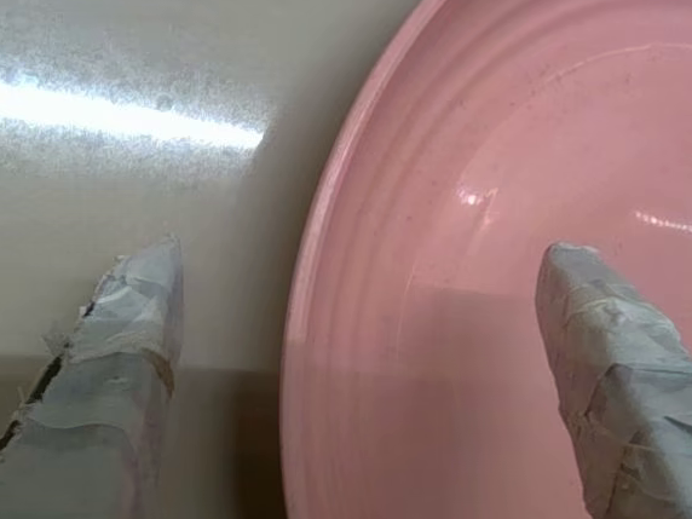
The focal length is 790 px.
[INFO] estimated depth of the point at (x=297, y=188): 143 millimetres.
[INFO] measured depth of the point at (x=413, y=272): 148 millimetres.
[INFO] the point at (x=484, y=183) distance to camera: 155 millimetres.
